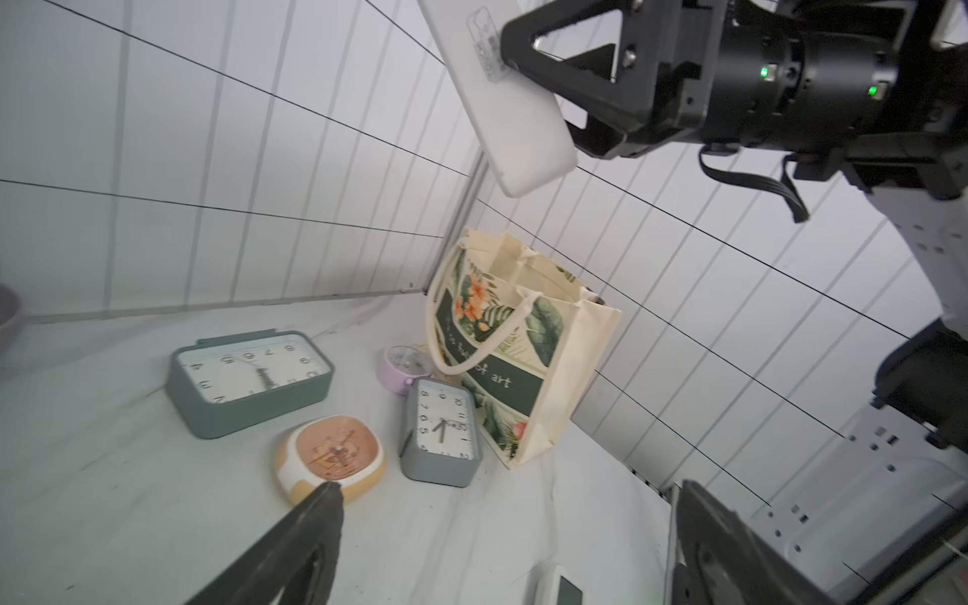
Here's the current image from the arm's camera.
**Is the tool tip left of the grey square clock located at (438, 439)?**
nope

**How far should I advance the hand so its fingertips are level with the canvas bag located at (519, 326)?**
354 millimeters

**How far forward must the end effector still travel before its fingertips draw level with the grey square clock located at (438, 439)?**
255 millimeters

**Need the left-right offset of the canvas bag wrt the fingertips.**
right: 27 millimeters

